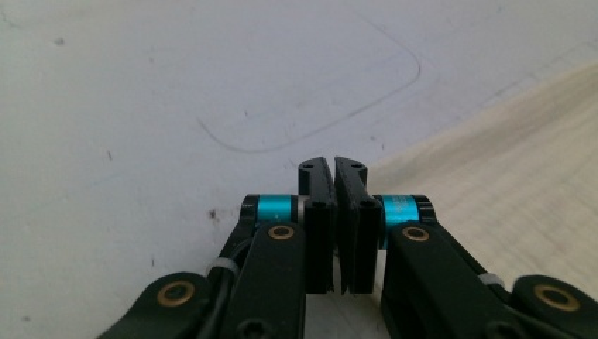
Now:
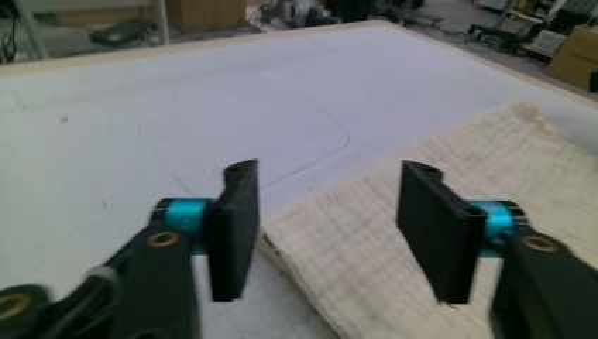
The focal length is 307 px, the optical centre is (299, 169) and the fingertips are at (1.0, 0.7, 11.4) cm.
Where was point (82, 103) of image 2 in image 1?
[81, 20]
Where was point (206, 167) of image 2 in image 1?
[237, 106]
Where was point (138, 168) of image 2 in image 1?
[152, 108]
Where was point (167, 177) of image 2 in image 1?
[187, 119]
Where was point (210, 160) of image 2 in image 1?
[242, 96]
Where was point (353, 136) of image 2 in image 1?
[425, 65]
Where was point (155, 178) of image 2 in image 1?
[173, 121]
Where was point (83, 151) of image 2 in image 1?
[84, 84]
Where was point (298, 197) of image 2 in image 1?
[357, 148]
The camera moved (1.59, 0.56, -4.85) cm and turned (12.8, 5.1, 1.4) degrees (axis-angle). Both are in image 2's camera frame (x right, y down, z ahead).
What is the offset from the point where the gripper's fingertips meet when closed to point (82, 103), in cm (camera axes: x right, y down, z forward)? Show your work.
Same point in image 1: (81, 20)
Lens distortion: small
With the camera's turn undone = (81, 20) rotated by (-12.8, -5.1, -1.4) degrees = (54, 96)
Parallax in x = 54 - 82 = -28 px
Pixels from centre = 54 - 299 = -245 px
Depth = (focal length * move right - pixels from centre * move ahead) / parallax = (307 * 1.59 - (-245) * (-4.85)) / (-28) = (488.13 - 1188.25) / (-28) = -700.12 / (-28) = 25.0 cm
Right of the camera: about -17.8 cm
Down from the camera: about -5.4 cm
From the fingertips = (right, down, depth) - fingertips = (-17.8, -5.4, 25.0) - (1.0, 0.7, 11.4) = (-18.8, -6.1, 13.6) cm
If I closed now, would that point be between the fingertips? no
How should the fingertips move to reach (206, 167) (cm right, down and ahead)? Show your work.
Same point in image 1: (237, 106)
Lens distortion: small
With the camera's turn undone = (237, 106) rotated by (-12.8, -5.1, -1.4) degrees = (209, 177)
Parallax in y = 177 - 167 = 10 px
Pixels from centre = 177 - 169 = 8 px
Depth = (focal length * move down - pixels from centre * move ahead) / parallax = (307 * 0.56 - 8 * (-4.85)) / 10 = (171.92 - (-38.8)) / 10 = 210.72 / 10 = 21.1 cm
Right of the camera = (x - centre x) * depth / focal length = (206 - 299) * 21.1 / 307 = -6.4 cm
Down from the camera = (y - centre y) * depth / focal length = (167 - 169) * 21.1 / 307 = -0.1 cm
From the fingertips = (right, down, depth) - fingertips = (-6.4, -0.1, 21.1) - (1.0, 0.7, 11.4) = (-7.4, -0.8, 9.7) cm
If I closed now, would that point be between the fingertips? no
